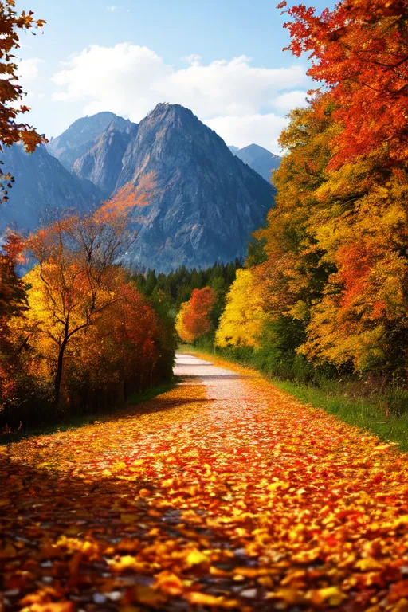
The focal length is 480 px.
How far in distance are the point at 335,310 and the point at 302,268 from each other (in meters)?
6.61

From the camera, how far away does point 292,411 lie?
52.9 feet

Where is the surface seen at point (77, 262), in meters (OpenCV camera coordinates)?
(-4.50, -1.55, 17.12)

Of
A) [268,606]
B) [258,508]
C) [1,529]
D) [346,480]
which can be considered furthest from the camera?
[346,480]

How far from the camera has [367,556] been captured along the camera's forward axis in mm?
4004

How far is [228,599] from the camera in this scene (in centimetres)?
330

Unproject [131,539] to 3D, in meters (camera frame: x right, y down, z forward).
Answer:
(-0.68, 2.18, 4.49)

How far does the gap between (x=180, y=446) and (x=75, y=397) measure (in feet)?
32.5

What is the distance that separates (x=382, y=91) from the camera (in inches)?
311

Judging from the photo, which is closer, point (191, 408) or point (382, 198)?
point (382, 198)

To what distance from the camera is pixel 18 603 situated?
3.20 meters

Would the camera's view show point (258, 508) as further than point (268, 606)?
Yes

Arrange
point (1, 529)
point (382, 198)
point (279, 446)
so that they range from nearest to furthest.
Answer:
point (1, 529), point (279, 446), point (382, 198)

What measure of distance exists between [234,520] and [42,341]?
1356 centimetres

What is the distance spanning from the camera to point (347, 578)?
360 cm

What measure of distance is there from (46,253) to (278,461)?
11.2 meters

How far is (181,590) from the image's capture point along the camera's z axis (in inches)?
134

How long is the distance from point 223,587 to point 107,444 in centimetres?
812

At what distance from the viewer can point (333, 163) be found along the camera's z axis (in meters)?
10.6

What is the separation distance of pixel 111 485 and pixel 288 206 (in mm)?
19192

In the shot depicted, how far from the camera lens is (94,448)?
35.1 ft

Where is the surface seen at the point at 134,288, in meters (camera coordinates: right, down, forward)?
(-3.84, -0.94, 26.44)

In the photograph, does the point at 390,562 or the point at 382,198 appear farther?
the point at 382,198
